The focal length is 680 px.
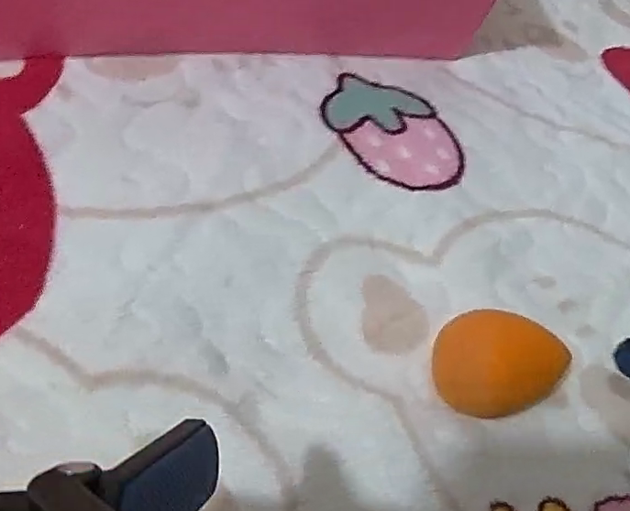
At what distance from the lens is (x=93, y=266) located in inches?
9.70

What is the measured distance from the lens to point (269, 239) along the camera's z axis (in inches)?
10.73

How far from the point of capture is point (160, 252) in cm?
25.6

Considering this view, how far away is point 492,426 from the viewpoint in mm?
243

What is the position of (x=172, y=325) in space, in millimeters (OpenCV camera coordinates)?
(-51, 24, 240)

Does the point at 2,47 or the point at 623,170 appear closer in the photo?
the point at 2,47

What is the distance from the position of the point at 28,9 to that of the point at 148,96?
0.070m

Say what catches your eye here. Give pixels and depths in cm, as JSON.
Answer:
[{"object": "blanket", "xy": [194, 290], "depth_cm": 25.1}, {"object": "pink strawberry", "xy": [401, 144], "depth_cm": 32.0}, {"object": "sponge", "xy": [499, 361], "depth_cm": 23.0}]

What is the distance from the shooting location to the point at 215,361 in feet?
0.774

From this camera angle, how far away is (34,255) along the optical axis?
9.53 inches

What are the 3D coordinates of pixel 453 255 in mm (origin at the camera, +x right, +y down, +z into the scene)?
(59, 0, 289)

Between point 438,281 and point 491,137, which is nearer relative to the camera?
point 438,281

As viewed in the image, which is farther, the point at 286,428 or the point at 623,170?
the point at 623,170

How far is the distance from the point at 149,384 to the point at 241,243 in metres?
0.071

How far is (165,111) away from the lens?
0.298m

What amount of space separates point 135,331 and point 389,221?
4.68 inches

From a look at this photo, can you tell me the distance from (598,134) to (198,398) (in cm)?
26.7

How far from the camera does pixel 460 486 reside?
22.7cm
